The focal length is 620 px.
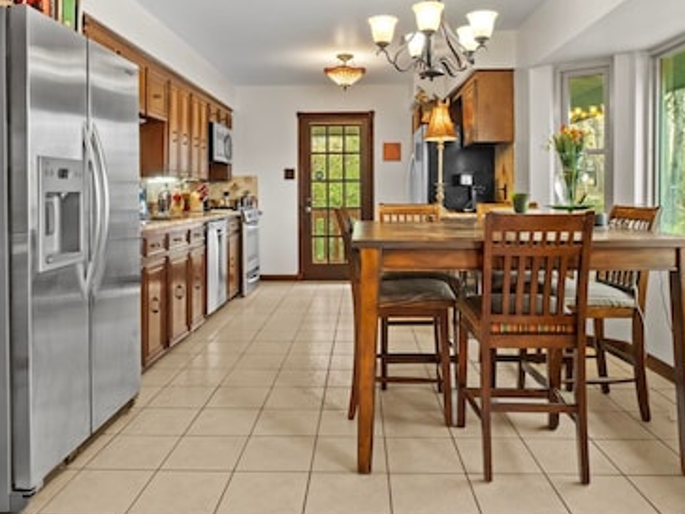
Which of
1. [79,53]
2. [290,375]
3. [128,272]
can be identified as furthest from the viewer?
[290,375]

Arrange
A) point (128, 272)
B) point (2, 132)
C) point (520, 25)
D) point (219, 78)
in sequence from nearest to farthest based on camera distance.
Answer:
point (2, 132) < point (128, 272) < point (520, 25) < point (219, 78)

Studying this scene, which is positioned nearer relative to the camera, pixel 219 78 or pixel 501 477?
pixel 501 477

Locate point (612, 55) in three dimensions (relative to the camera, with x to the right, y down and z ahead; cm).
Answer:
(191, -143, 422)

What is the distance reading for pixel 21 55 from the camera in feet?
6.78

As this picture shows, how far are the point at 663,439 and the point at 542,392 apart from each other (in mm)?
701

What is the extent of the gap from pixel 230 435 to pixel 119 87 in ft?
5.52

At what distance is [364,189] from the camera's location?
7.51 metres

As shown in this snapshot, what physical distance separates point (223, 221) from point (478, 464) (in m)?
3.83

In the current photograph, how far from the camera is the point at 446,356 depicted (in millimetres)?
3027

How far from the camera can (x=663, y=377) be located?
3.69 m

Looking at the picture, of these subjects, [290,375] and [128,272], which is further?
[290,375]

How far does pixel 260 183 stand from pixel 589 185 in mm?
4134

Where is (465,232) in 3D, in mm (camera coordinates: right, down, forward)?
(549, -114, 2737)

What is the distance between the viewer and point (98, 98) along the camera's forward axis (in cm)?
264

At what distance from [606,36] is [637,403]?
2.18m

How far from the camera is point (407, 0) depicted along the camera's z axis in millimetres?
4176

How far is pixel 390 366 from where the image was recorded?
160 inches

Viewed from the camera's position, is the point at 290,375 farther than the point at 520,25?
No

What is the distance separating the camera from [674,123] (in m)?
3.87

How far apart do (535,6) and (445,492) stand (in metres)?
3.50

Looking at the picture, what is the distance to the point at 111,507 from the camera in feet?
7.35

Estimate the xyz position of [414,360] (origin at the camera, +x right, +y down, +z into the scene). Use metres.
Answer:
(0.37, 0.51, 3.16)
